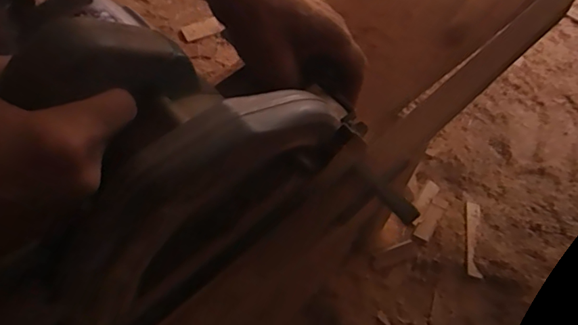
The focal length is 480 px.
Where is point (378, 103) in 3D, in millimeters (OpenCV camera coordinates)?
(98, -65, 532)

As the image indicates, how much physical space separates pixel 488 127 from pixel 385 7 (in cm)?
78.7

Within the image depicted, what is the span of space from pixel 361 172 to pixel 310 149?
0.250 ft

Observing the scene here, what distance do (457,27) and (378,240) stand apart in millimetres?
590

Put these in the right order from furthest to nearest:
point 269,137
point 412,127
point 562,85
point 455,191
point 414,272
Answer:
point 562,85 > point 455,191 > point 414,272 > point 412,127 > point 269,137

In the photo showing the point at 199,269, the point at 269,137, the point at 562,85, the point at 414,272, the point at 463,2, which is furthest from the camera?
the point at 562,85

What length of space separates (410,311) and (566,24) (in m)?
0.922

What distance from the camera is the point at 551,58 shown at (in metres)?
1.307

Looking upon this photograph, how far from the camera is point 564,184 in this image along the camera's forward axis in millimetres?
1137

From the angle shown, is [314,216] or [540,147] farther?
[540,147]

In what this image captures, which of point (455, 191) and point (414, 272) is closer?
point (414, 272)

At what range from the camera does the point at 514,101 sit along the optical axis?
1.274 meters

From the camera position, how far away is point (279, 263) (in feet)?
1.236

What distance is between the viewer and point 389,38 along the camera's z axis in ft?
1.804

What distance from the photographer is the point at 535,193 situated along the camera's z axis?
1128 mm

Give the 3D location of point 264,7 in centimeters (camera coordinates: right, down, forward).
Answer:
(-1.7, -10.8, 33.8)

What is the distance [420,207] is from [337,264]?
0.230 meters

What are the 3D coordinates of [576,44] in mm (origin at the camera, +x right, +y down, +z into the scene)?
(779, -320, 1316)

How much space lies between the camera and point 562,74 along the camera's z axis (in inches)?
50.63

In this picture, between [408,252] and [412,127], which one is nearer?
[412,127]

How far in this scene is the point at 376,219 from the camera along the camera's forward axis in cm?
105.3

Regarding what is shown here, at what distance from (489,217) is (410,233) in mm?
214

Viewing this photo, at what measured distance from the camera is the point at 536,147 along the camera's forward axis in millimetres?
1185
